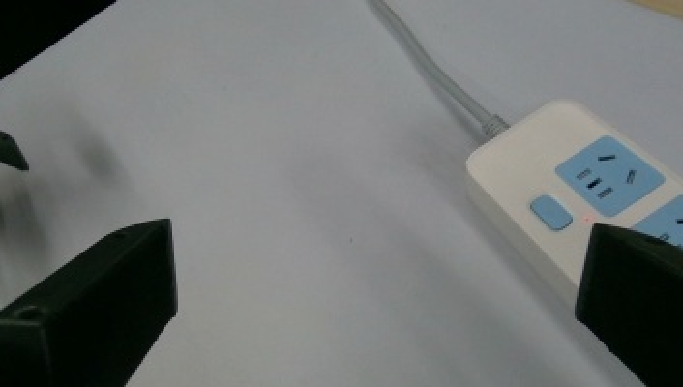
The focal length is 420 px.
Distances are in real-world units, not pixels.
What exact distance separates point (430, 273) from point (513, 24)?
19.2 centimetres

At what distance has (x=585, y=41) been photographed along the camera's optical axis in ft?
0.908

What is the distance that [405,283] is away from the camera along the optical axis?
228 mm

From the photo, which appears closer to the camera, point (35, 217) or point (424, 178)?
point (424, 178)

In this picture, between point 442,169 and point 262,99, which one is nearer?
point 442,169

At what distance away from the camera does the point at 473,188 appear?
0.227m

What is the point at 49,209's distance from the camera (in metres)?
0.330

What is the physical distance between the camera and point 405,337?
214mm

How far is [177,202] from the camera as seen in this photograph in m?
0.300

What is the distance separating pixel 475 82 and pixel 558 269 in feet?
0.470

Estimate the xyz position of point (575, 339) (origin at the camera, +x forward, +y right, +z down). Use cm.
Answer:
(19.4, 10.8, 6.7)

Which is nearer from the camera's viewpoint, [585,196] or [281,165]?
[585,196]

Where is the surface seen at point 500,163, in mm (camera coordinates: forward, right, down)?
(218, 81, -15)

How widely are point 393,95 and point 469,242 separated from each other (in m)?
0.120

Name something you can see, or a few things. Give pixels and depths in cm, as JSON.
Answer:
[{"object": "power strip", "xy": [591, 196], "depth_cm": 19.8}, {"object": "blue switch", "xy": [550, 211], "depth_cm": 19.9}]

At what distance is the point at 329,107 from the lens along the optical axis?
305 mm

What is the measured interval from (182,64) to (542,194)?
31.6 centimetres

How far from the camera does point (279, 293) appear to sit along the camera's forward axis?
0.802ft
